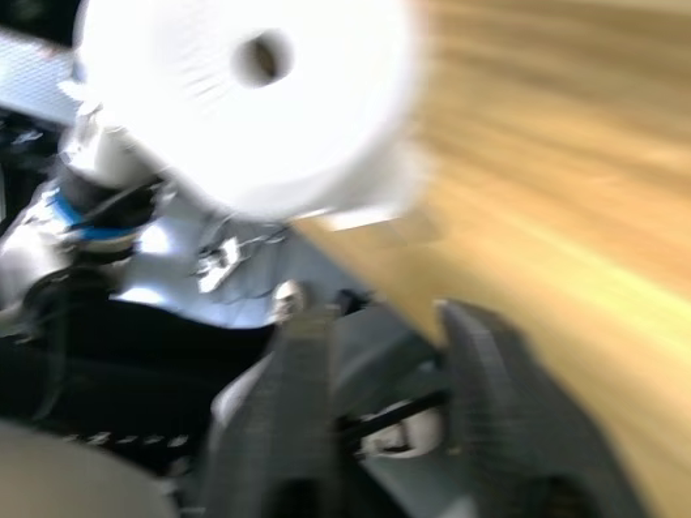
[request] Depth-wise, which is further back, pixel (514, 230) or pixel (623, 475)? Reply in plain English.
[reply] Of the pair pixel (514, 230) and pixel (623, 475), the one farther out is pixel (514, 230).
[request] Compute the depth of pixel (610, 474) in camera coordinates. Reply in plain English.
[reply] Pixel (610, 474) lies at roughly 6.3 cm from the camera.
[request] How far away from the viewer does pixel (136, 210) sit? Reply in plain English.
[reply] Pixel (136, 210) lies at roughly 33.4 cm from the camera.
[request] How long would a straight line from pixel (42, 213) to pixel (623, 475) be? Reply in plain English.
[reply] Pixel (623, 475) lies at a distance from pixel (42, 213) of about 36.4 cm.
